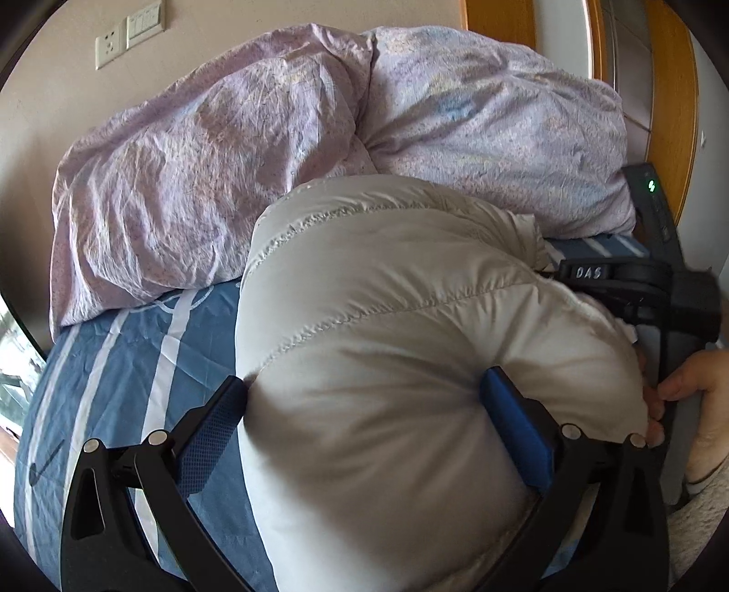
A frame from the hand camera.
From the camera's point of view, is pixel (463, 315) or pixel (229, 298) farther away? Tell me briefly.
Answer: Pixel (229, 298).
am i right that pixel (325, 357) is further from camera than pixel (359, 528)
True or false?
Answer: true
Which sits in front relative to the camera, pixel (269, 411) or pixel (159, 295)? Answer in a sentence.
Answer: The nearer one is pixel (269, 411).
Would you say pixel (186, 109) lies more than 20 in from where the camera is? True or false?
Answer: false
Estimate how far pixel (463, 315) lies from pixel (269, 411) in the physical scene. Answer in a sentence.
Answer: The distance is about 3.5 in.
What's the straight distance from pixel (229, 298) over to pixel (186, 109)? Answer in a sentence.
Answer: That's roughly 10.7 in.
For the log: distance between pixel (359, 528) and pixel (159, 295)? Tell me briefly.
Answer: 15.5 in
